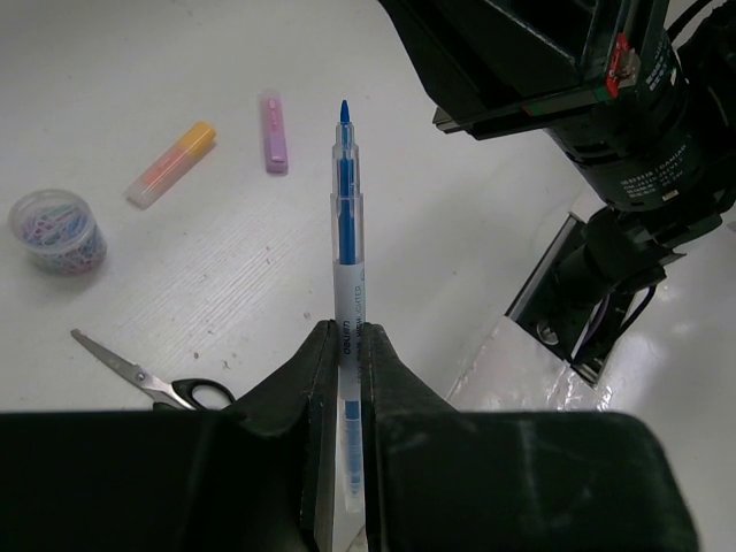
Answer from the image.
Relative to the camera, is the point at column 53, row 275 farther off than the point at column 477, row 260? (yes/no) no
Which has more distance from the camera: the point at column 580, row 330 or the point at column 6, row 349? point at column 580, row 330
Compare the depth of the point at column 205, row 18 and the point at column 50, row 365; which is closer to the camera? point at column 50, row 365
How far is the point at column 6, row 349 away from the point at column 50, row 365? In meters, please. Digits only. 0.036
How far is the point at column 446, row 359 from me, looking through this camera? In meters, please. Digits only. 0.466
